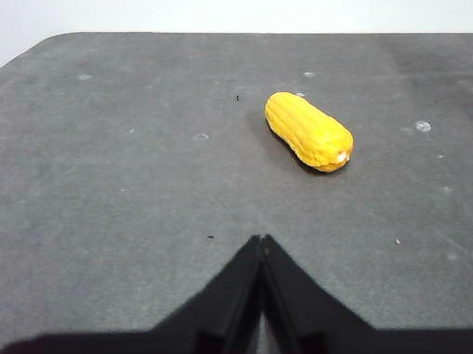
Question: How far forward, along the gripper's axis, is the yellow corn-like fruit seen at (316,137) from the tips of the jaws? Answer in mm. Roughly is fine.
Answer: 241 mm.

Question: Lateral shift needed to align the end effector with the yellow corn-like fruit seen at (316,137)? Answer in mm. Roughly is fine.
Answer: Right 47 mm.

